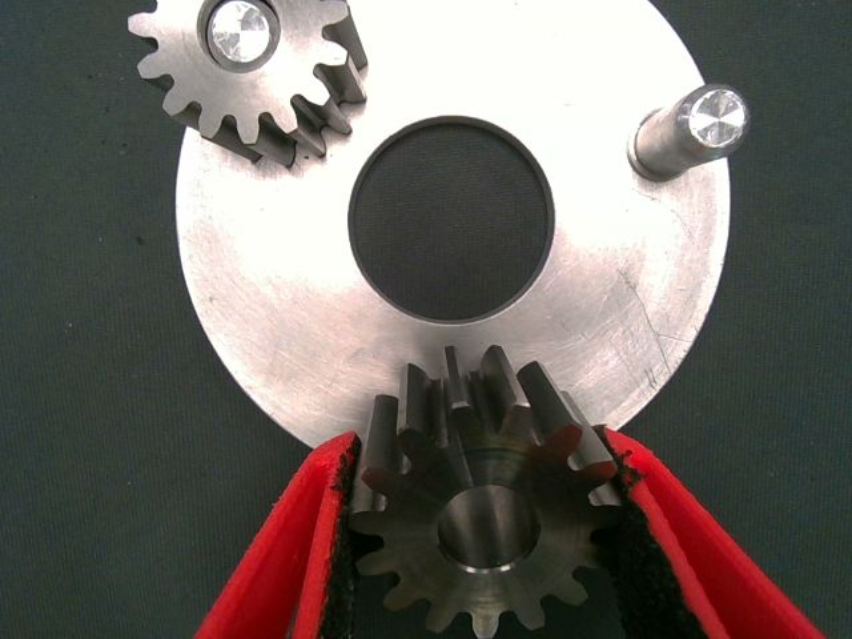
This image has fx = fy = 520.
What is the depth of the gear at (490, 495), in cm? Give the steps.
Real size ≈ 3.9 cm
Opposite edges: (359, 461), (608, 526)
Size in the image = √((608 − 359)² + (526 − 461)²) = 257 px
Depth = focal length × real size / size in the image = 520 × 3.9 / 257 = 7.9 cm
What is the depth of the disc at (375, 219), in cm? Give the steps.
Real size ≈ 13.9 cm
Opposite edges: (179, 232), (728, 198)
Size in the image = √((728 − 179)² + (232 − 198)²) = 550 px
Depth = focal length × real size / size in the image = 520 × 13.9 / 550 = 13.1 cm
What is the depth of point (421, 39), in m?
0.122
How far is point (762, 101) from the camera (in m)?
0.128
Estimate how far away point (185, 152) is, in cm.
12.7
